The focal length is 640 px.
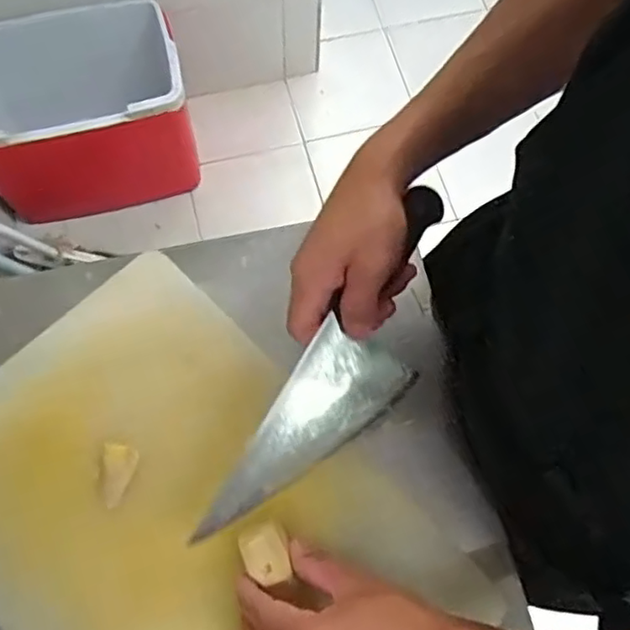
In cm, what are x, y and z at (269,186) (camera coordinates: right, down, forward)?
(-11.0, -31.0, 151.9)

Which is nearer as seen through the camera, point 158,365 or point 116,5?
point 158,365

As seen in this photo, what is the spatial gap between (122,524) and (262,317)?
0.188m

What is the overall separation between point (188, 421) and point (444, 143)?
28.2 cm

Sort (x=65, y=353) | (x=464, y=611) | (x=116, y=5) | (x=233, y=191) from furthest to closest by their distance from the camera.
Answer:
(x=233, y=191) > (x=116, y=5) > (x=65, y=353) > (x=464, y=611)

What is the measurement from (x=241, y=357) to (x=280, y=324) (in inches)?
1.61

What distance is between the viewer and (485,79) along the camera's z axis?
416mm

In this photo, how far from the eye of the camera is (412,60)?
5.846ft

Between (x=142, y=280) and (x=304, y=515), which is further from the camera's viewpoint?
(x=142, y=280)

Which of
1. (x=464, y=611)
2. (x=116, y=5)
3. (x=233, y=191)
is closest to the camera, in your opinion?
(x=464, y=611)

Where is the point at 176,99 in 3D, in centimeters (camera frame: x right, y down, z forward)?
(-26.8, -41.9, 122.4)

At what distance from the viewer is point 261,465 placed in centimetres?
44.0

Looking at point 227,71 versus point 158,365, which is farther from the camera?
point 227,71

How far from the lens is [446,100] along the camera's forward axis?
1.365 feet

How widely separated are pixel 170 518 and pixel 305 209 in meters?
1.121

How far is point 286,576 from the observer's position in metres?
0.427

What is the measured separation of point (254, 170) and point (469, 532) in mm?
1186

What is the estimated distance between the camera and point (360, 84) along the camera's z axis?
5.446ft

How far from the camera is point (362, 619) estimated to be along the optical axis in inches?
14.94

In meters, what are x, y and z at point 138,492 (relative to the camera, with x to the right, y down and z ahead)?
(-0.131, 0.132, 0.476)

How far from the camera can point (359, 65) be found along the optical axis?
5.484 feet

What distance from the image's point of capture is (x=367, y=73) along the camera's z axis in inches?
65.57

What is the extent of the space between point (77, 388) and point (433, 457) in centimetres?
28.3
